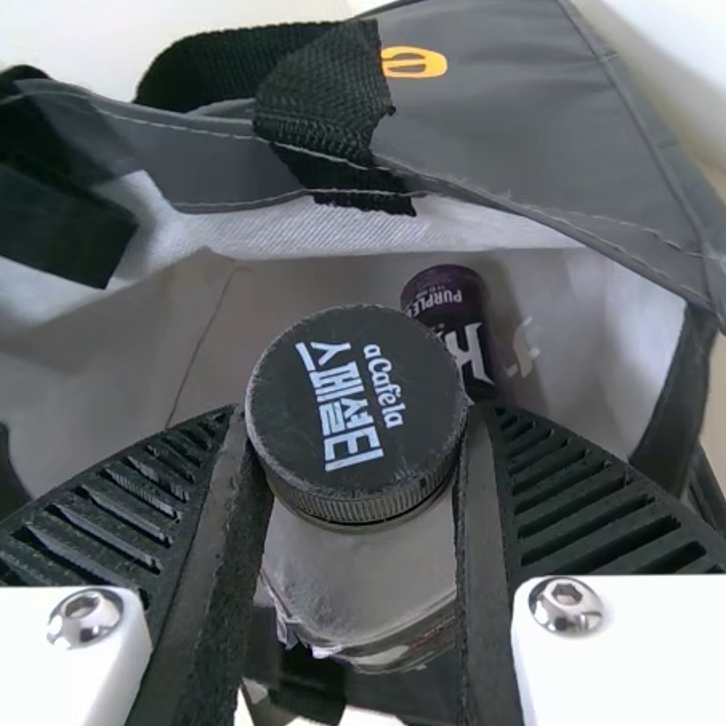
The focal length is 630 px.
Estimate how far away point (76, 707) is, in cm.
5.4
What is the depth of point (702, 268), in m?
0.13
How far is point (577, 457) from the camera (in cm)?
10.0
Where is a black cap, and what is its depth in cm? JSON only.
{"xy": [353, 399], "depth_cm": 10.6}
